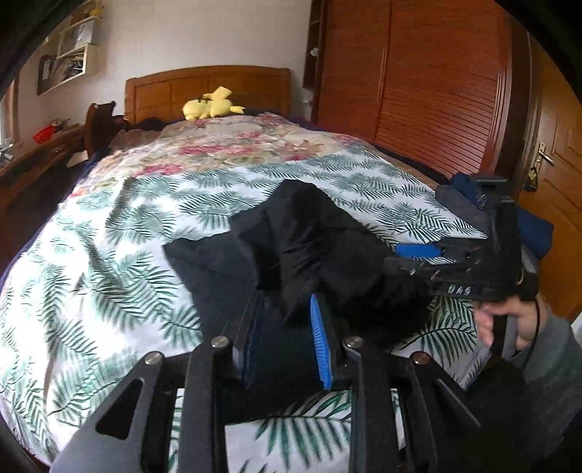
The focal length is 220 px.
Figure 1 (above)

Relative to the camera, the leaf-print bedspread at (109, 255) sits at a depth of thirty-one centimetres.
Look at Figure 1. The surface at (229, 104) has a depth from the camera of one hundred forty-six centimetres.
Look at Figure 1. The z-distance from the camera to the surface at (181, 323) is twenty-three centimetres.
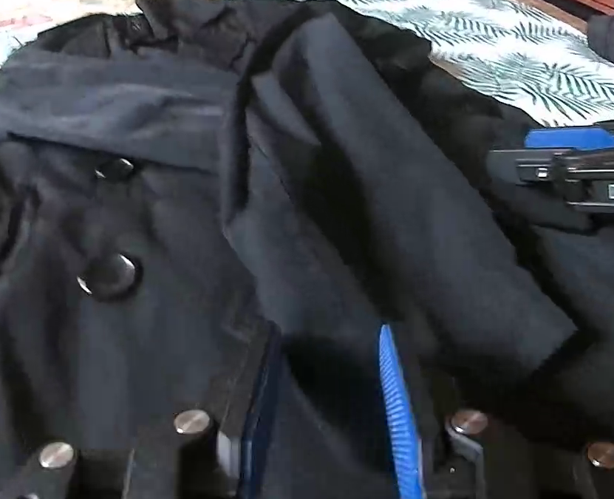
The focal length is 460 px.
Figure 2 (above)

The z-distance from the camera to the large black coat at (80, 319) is sixteen centimetres.
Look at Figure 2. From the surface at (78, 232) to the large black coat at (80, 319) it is five centimetres.
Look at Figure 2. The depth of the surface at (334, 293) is fifteen centimetres.
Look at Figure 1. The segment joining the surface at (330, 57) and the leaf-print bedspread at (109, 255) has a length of one hundred eighty-six centimetres.
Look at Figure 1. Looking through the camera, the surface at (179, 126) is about one hundred thirty centimetres away.
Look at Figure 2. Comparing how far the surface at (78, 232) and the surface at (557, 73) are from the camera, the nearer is the surface at (78, 232).
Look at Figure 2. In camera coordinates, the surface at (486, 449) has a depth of seven centimetres.
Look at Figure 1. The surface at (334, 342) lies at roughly eight centimetres from the camera.
